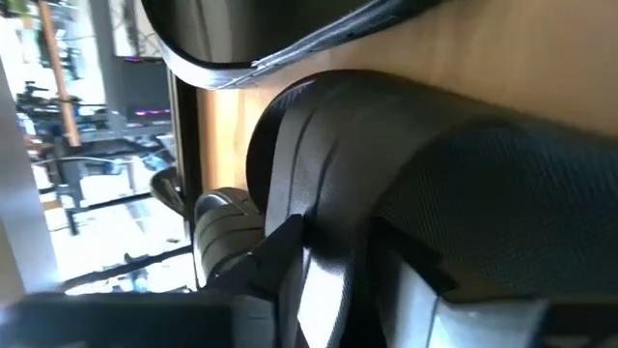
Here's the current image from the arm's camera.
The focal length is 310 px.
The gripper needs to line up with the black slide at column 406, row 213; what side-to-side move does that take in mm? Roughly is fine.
Right 22 mm.
